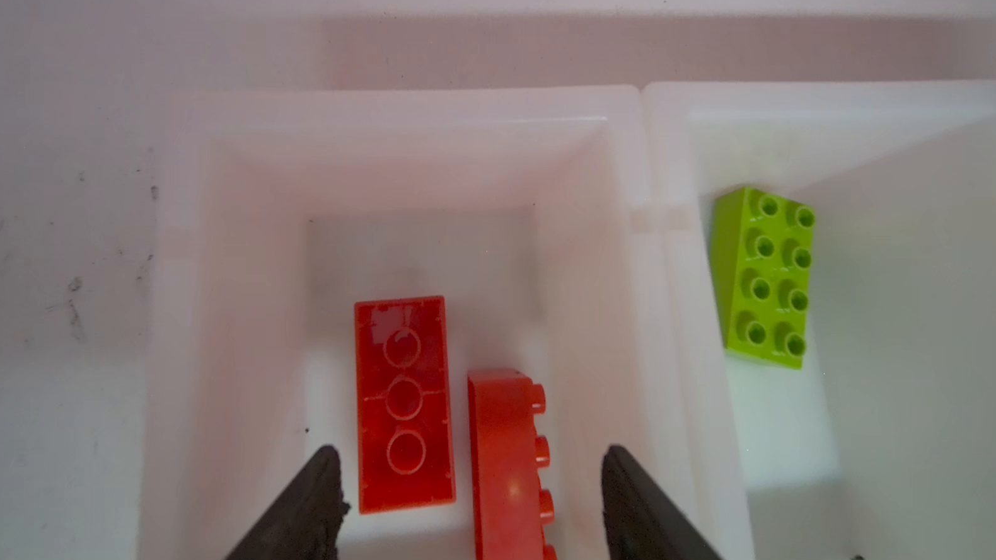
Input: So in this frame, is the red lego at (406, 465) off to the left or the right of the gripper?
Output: Left
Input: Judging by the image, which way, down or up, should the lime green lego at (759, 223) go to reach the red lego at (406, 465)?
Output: Down
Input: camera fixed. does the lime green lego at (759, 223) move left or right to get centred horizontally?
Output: Left
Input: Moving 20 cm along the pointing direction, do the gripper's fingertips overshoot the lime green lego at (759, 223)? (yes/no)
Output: Yes
